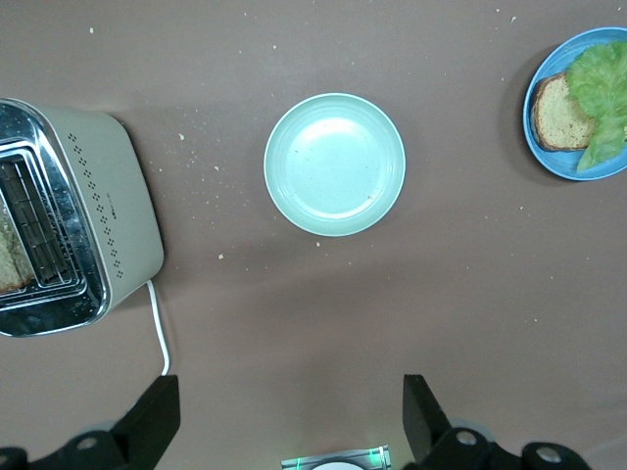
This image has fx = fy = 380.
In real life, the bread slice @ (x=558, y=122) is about 4.1 in long.
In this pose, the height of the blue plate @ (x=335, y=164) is 0.7 in.
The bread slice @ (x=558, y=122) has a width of 2.7 in.
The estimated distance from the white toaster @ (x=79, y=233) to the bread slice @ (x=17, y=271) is 3.1 in.
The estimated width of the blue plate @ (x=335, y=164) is 7.8 in.
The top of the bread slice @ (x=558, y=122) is 0.7 in above the tabletop.
